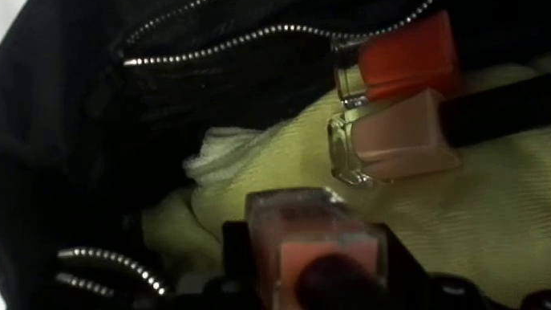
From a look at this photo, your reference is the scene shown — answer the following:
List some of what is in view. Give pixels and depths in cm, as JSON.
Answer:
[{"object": "yellow cloth", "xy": [534, 207], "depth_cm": 21.6}, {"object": "single nail polish bottle", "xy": [322, 240], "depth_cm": 13.9}, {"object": "zip", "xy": [281, 28], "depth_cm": 19.2}, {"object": "red-orange bottle", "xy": [410, 58], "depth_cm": 21.2}, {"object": "peach bottle", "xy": [402, 135], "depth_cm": 22.2}]

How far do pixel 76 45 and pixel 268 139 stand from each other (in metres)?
0.11

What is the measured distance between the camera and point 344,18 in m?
0.20

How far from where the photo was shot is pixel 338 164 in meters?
0.24

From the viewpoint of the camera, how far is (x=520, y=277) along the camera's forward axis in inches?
8.50

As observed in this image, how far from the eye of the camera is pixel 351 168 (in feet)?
0.78

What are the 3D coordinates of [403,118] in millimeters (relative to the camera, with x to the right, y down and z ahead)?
(46, -13, 221)

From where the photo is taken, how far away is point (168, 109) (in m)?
0.21

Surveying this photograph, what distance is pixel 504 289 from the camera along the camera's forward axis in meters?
0.22

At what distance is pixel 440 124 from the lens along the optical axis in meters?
0.22

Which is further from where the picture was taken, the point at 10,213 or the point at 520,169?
the point at 520,169

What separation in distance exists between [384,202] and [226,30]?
0.307ft

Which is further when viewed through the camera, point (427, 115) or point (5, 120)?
point (427, 115)

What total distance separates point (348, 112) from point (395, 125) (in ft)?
0.07

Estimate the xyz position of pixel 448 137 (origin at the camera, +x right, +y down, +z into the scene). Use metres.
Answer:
(0.060, -0.006, 0.218)

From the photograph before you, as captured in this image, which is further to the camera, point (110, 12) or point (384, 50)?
point (384, 50)

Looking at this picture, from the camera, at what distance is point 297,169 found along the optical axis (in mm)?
248

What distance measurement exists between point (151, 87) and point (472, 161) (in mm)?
121
